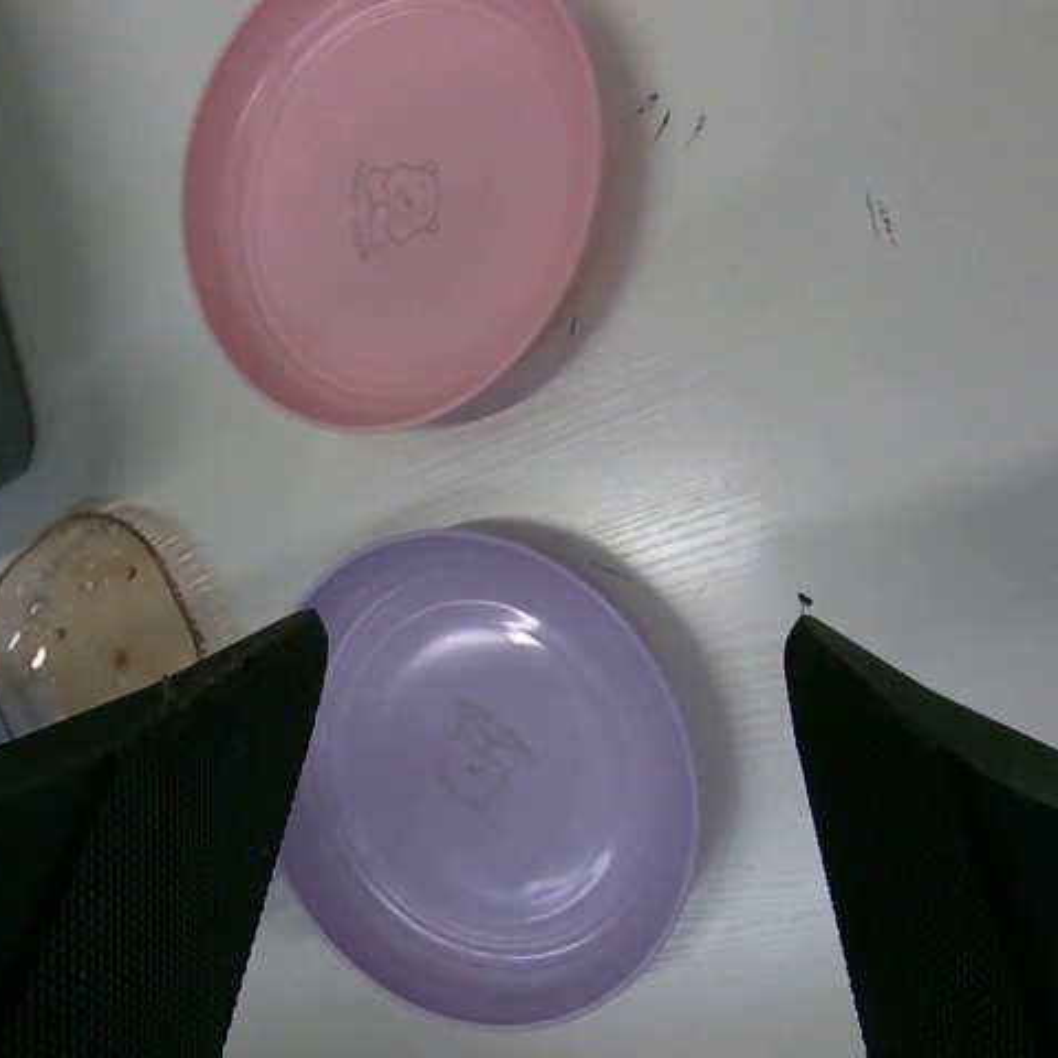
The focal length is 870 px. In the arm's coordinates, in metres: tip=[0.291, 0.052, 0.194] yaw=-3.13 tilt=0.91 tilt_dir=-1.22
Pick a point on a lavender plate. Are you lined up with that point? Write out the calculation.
Lavender plate: at (490, 843)
Spot straight below the gripper: (768, 564)
Gap right in the image ≈ -0.113 m
Gap up in the image ≈ -0.121 m
Image right, in the arm's axes = (cos(yaw), sin(yaw)) = (cos(-3.13), sin(-3.13)) = (-1.000, -0.012)
Image up, in the arm's axes = (-sin(yaw), cos(yaw)) = (0.012, -1.000)
Move = gap right × image right + gap up × image up = -0.113 × (-1.000, -0.012) + (-0.121) × (0.012, -1.000) = (0.112, 0.122) m
Target = tip + move = (0.291, 0.052) + (0.112, 0.122) = (0.403, 0.174) m
Distance to move = √(0.112² + 0.122²) = 0.166 m
Lined up (within 0.02 m)? 0.166 ≥ 0.02, so no
